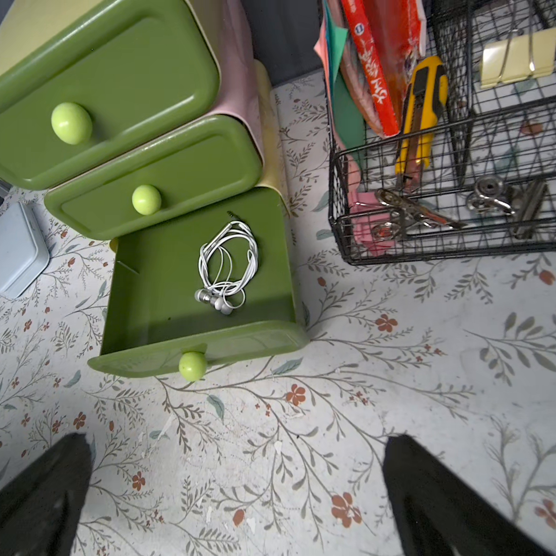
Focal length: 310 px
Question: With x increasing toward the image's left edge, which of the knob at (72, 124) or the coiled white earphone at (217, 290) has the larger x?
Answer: the knob

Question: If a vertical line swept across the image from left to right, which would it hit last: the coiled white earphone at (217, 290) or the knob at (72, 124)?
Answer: the coiled white earphone

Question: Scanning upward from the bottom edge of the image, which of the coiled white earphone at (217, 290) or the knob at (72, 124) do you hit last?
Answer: the knob

